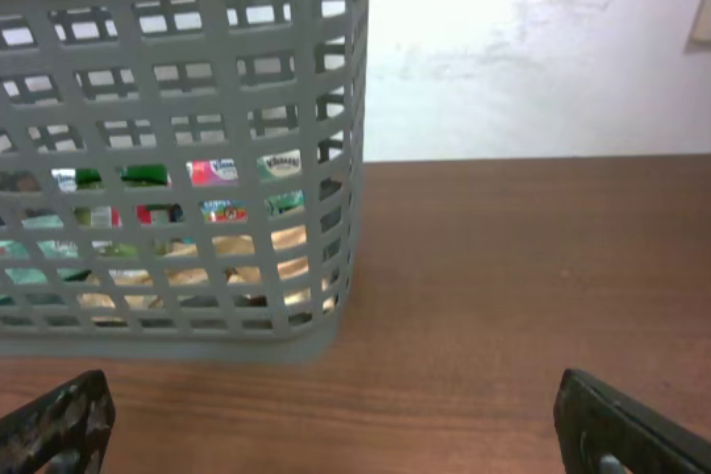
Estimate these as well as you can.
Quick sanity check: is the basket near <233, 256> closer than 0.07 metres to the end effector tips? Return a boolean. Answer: False
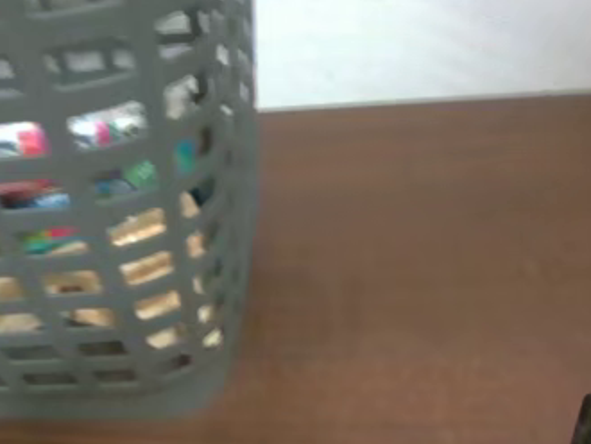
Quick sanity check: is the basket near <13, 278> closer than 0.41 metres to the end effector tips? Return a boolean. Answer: True
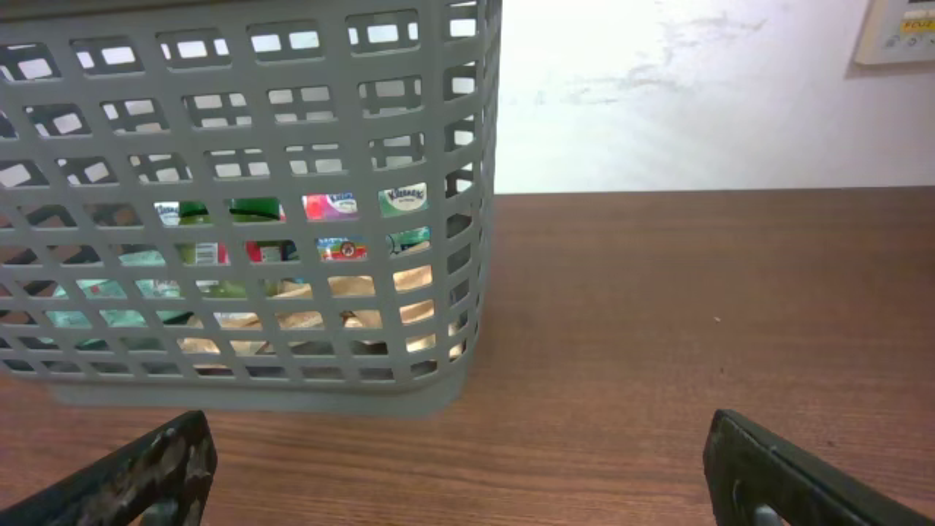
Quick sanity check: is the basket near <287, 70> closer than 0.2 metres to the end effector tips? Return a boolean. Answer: True
